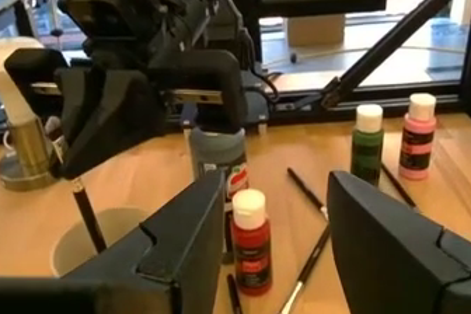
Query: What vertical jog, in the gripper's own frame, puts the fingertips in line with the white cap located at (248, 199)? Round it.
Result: down by 5 inches
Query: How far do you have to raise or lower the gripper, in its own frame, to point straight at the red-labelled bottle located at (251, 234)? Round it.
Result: down by 7 inches
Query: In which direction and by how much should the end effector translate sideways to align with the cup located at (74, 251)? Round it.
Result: left by 5 inches
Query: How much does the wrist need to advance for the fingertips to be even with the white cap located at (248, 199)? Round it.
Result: 9 inches
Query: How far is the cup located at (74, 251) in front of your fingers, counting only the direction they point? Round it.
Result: 7 inches
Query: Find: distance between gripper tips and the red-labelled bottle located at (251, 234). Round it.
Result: 11 inches
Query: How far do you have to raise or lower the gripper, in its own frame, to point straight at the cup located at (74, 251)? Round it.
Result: down by 6 inches
